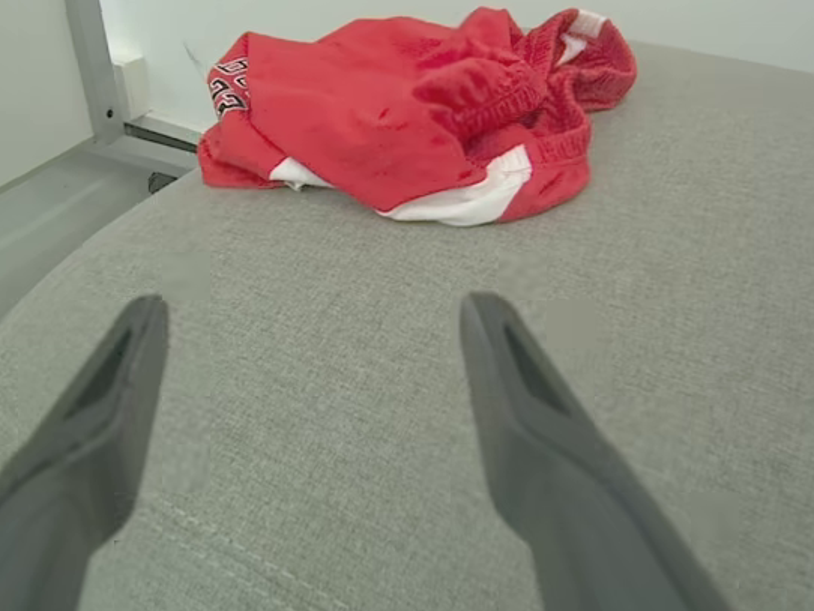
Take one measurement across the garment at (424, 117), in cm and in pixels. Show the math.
Actual size ≈ 18.4 cm
Edge pixels: (217, 117), (587, 117)
Apparent size = 587 − 217 = 370 px
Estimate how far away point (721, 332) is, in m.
0.257
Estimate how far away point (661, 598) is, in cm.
6.4
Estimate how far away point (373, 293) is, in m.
0.290
